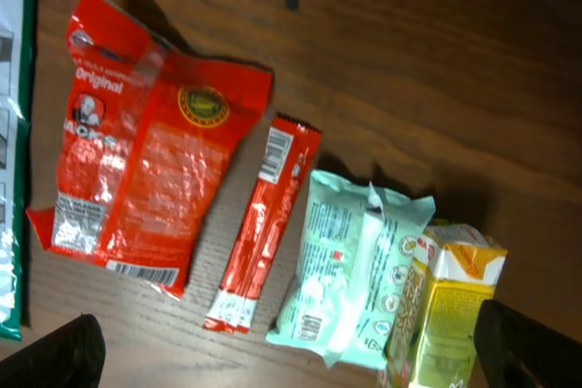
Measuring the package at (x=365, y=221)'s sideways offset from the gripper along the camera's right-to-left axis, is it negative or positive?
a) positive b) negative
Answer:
b
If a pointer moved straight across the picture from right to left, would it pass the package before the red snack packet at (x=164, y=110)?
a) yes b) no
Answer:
a
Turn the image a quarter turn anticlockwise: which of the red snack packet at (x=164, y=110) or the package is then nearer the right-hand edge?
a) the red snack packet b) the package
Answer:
b
